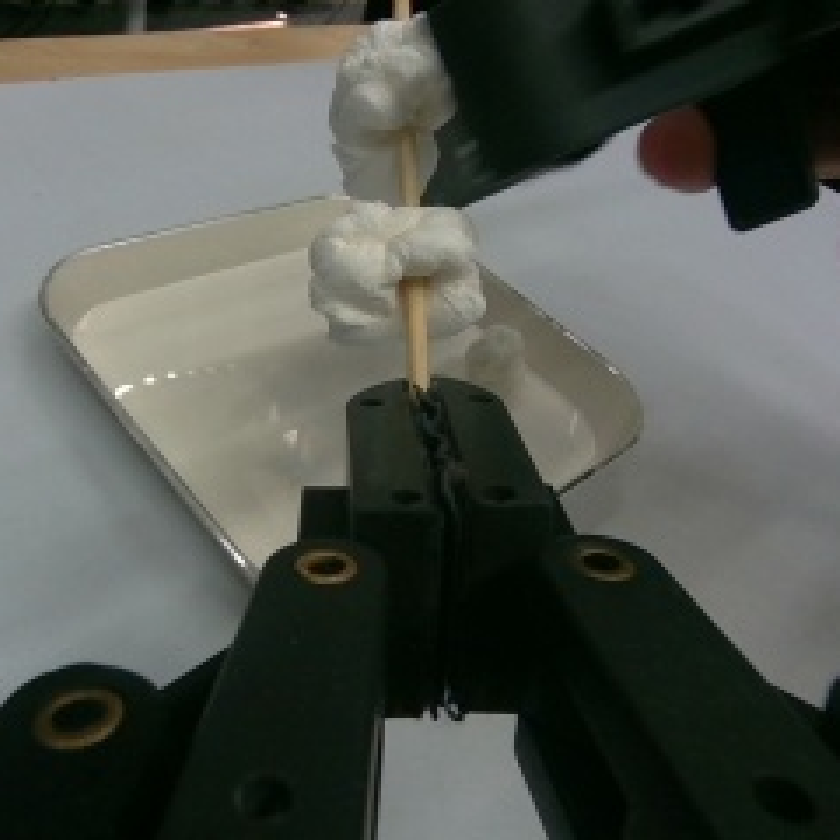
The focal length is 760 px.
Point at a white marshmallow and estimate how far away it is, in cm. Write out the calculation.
Pixel: (390, 243)
Opposite edges: (397, 208), (397, 334)
Apparent size = 334 − 208 = 126 px
Real size ≈ 2.3 cm
Depth = focal length × real size / apparent size = 760 × 2.3 / 126 = 13.9 cm
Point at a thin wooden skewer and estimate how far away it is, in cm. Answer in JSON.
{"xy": [414, 288], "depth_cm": 13.4}
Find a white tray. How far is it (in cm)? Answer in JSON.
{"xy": [180, 313], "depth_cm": 25.5}
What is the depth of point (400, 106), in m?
0.15
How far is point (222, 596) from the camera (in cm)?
18.5
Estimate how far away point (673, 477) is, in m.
0.25
